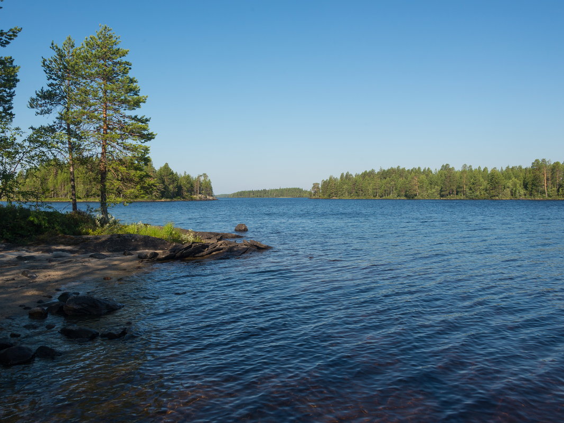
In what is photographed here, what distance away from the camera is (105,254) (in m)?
24.6

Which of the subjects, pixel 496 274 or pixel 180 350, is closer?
pixel 180 350

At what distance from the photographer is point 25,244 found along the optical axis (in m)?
24.4

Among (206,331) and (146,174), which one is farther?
(146,174)

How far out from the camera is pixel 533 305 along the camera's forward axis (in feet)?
49.4

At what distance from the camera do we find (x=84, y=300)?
13.2 m

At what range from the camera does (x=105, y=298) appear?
50.4ft

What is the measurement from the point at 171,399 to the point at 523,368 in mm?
9138

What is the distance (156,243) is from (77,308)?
16.2m

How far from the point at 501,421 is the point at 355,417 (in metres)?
3.02

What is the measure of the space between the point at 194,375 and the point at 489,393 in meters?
7.17

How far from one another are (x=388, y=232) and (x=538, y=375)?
36.7 metres

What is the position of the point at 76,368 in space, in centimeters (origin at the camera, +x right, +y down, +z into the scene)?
(-534, 408, 900)

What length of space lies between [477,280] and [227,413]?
1715 cm

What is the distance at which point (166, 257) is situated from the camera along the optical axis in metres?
25.6

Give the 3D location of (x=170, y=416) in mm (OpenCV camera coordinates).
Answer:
(-2320, 4253, 7215)

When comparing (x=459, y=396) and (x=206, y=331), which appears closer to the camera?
(x=459, y=396)

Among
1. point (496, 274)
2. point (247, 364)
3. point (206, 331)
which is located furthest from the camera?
point (496, 274)

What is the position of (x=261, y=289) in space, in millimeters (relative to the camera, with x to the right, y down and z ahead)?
(-1076, 3977, 17871)

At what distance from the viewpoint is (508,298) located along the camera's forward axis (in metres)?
16.1

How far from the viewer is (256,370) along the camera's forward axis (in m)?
9.28

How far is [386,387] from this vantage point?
333 inches

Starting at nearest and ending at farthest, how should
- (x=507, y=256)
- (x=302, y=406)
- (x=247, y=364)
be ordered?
1. (x=302, y=406)
2. (x=247, y=364)
3. (x=507, y=256)
